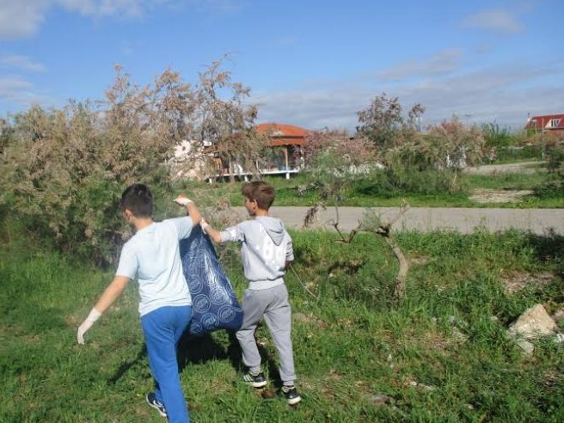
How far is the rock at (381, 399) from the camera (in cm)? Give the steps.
Opposite edges: (369, 399), (390, 399)
Actual size ~ 15.3 cm
Size in the image = 390 - 369 = 21 px
Focal length ~ 560 px
Distance = focal length * actual size / size in the image = 560 * 15.3 / 21 = 408.0 cm
